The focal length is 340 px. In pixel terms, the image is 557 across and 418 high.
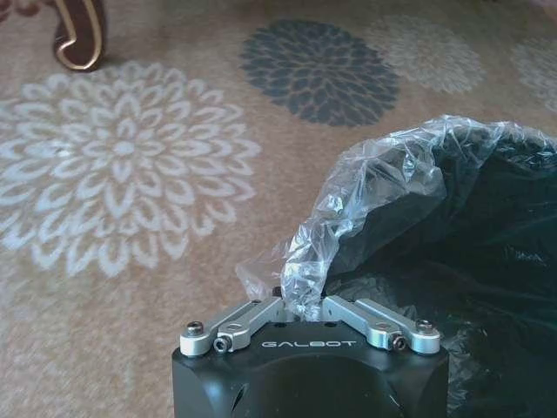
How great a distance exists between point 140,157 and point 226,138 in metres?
0.150

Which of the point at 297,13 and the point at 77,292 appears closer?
the point at 77,292

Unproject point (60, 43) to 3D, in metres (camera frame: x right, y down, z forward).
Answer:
(-0.379, -0.295, 0.589)

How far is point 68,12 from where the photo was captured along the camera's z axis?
1.791 ft

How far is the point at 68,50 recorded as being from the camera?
1.960ft

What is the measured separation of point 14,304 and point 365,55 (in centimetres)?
85.0

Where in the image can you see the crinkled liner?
(365,199)

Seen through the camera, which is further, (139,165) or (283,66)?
(283,66)

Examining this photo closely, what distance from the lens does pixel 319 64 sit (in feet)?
2.583

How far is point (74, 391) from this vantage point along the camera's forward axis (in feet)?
1.259

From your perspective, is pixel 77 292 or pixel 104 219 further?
pixel 104 219

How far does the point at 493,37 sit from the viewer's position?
40.38 inches

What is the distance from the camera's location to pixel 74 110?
0.584 metres

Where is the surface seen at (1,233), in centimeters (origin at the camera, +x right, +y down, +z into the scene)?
(-37.3, 2.7, 45.5)

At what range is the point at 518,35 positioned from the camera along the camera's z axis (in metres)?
1.068

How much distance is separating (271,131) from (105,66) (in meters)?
0.340

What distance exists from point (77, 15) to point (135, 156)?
0.245m

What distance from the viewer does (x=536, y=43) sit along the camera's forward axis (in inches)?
41.74
